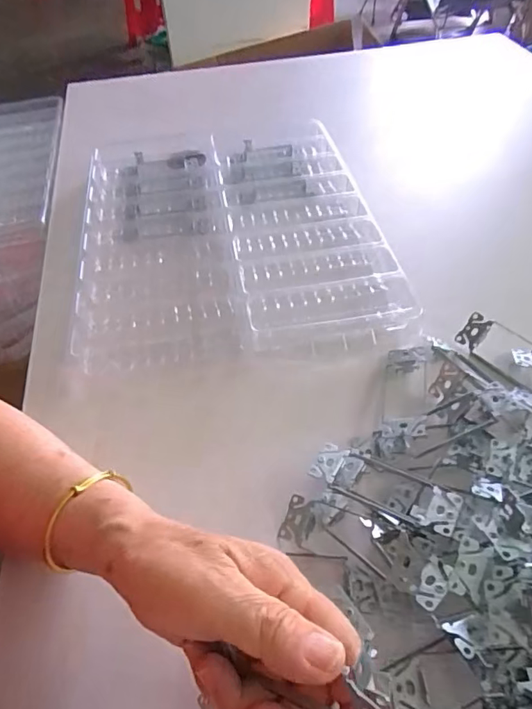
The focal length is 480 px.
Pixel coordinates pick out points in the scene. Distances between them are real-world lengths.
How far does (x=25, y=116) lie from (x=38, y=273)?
1.056ft

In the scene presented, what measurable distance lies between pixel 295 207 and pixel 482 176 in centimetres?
51.7

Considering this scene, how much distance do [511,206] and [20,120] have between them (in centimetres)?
88.7

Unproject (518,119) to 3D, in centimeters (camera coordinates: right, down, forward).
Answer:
(45.8, -42.7, 87.6)

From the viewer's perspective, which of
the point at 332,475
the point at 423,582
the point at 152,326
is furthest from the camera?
the point at 152,326

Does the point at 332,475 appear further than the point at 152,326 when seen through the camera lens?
No

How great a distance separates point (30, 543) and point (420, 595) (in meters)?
0.26

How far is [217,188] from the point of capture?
2.067ft

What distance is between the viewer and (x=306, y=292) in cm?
50.0

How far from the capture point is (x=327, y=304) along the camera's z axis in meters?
0.51

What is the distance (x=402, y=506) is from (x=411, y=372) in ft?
0.44

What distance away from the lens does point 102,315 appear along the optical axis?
508mm

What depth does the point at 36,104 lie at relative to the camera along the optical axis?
86.0 centimetres

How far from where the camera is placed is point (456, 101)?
942 mm

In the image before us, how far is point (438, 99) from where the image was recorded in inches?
37.58

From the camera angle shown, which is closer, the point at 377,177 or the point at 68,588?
the point at 68,588

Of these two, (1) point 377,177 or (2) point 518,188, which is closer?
(2) point 518,188

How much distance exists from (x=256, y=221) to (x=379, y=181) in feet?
1.75

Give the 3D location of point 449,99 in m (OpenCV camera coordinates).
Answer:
(0.361, -0.502, 0.947)

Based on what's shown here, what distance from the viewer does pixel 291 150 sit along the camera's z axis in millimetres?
711

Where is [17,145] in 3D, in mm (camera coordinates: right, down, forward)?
(-422, -355, 818)

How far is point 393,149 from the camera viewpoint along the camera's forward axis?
1.02 meters

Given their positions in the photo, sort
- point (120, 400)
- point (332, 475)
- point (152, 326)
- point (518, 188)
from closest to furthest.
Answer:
point (332, 475), point (120, 400), point (152, 326), point (518, 188)
